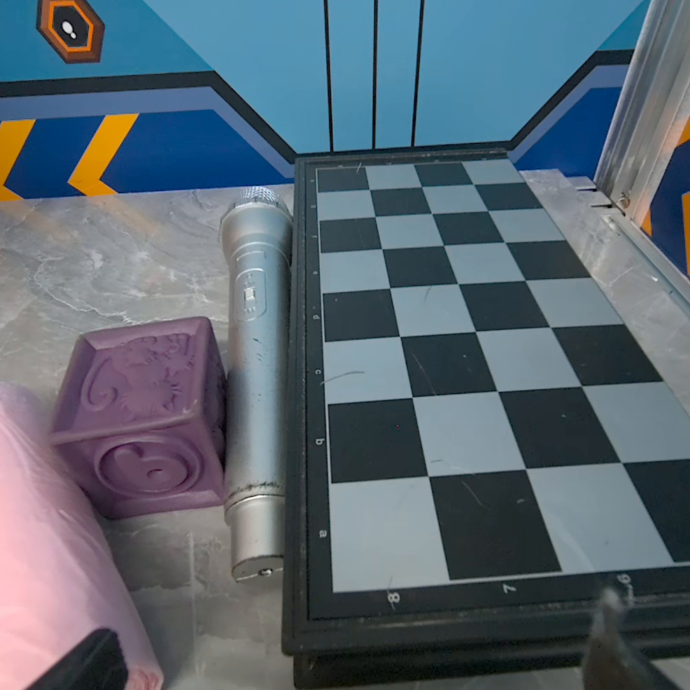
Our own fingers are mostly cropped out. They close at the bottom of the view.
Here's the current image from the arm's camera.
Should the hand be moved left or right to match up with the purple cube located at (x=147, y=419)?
left

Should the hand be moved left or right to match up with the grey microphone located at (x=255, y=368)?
left

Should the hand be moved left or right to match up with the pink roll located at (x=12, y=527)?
left

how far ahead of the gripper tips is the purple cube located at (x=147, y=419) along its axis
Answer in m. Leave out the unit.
0.085

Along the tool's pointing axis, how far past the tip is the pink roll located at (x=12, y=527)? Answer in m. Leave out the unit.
0.053

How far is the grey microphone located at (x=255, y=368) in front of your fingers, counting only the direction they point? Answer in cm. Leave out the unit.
13.3

